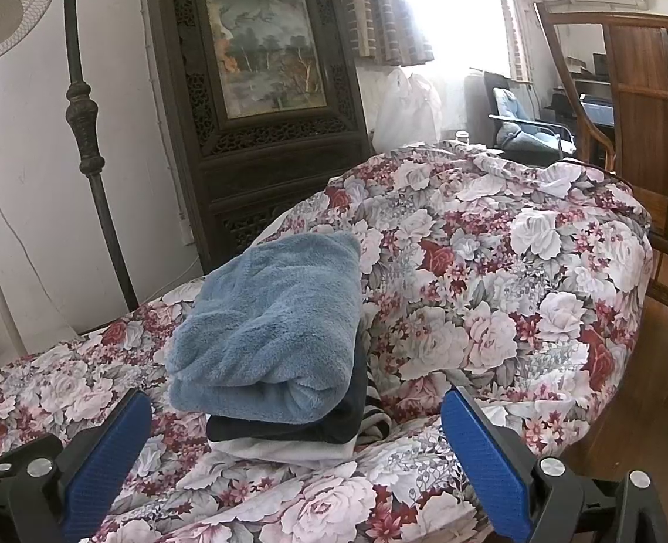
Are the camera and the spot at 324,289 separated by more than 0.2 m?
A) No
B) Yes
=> B
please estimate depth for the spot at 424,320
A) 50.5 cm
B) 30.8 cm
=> A
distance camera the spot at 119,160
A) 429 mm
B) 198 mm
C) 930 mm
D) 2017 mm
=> C
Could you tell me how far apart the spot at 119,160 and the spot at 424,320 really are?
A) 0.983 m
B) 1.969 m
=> A
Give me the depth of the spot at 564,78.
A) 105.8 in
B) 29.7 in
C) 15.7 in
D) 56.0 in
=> B
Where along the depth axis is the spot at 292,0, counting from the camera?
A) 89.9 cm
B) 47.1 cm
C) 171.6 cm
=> A
